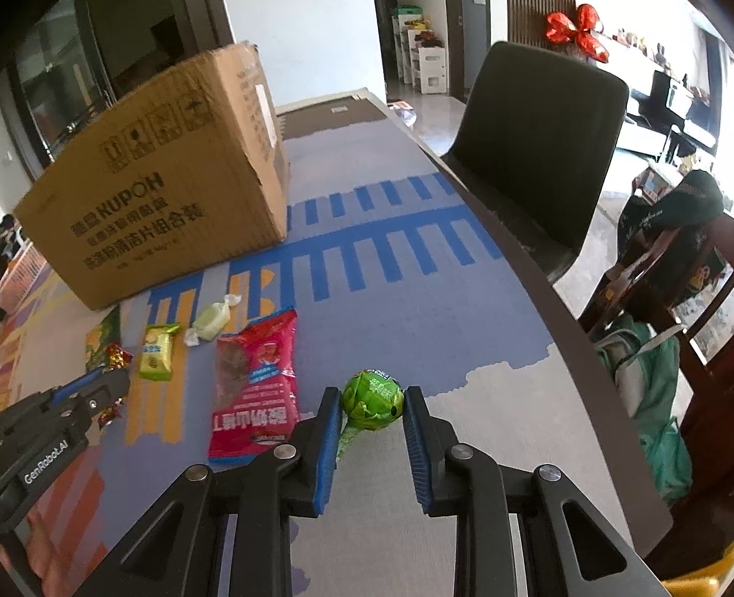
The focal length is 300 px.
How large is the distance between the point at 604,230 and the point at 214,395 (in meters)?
1.778

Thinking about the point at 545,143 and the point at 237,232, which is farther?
the point at 545,143

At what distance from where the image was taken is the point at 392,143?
306 mm

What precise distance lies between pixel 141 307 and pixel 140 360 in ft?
0.190

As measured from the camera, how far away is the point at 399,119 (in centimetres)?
35.9

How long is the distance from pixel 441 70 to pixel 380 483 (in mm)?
3673

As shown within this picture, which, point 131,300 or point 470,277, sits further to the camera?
point 131,300

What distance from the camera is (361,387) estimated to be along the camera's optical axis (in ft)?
0.340

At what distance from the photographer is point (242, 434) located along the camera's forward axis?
122 millimetres

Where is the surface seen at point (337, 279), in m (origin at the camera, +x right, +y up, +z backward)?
(-0.019, 0.012, -0.189)

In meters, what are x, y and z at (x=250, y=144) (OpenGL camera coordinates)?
(-0.072, 0.096, -0.157)

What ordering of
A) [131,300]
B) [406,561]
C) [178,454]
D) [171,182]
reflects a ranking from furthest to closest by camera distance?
1. [131,300]
2. [171,182]
3. [178,454]
4. [406,561]

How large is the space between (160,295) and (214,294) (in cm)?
6.3

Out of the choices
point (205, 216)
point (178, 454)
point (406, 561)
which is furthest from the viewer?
point (205, 216)

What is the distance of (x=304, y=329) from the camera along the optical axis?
0.169 metres

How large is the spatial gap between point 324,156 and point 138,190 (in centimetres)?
21.3

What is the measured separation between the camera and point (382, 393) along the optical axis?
0.337ft

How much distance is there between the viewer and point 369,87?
1.103 metres

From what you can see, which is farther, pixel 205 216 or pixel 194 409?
pixel 205 216

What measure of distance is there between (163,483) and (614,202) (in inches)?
88.53

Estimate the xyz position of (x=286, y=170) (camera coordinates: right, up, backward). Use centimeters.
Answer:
(-8.2, 13.1, -27.6)

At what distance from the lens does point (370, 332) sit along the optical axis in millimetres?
162

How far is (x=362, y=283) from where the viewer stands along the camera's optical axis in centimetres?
18.4
